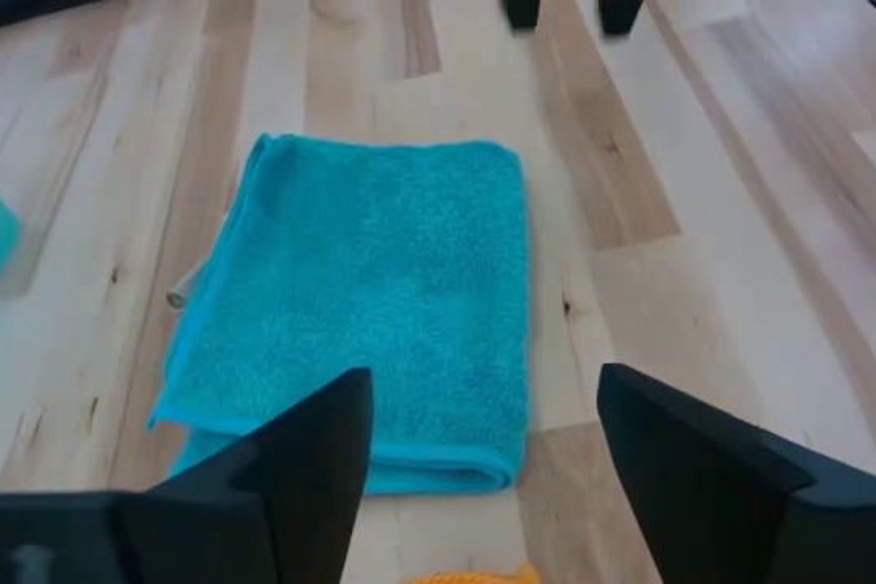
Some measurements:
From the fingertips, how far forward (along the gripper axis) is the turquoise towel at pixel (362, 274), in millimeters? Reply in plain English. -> It's 143 mm.
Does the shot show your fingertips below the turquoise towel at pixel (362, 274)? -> Yes.
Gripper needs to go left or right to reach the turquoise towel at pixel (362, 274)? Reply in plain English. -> Going by the photo, left.
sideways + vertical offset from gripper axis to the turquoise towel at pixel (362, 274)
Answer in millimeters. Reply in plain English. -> Move the gripper 45 mm left and 20 mm down.
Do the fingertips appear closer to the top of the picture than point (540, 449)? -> Yes.
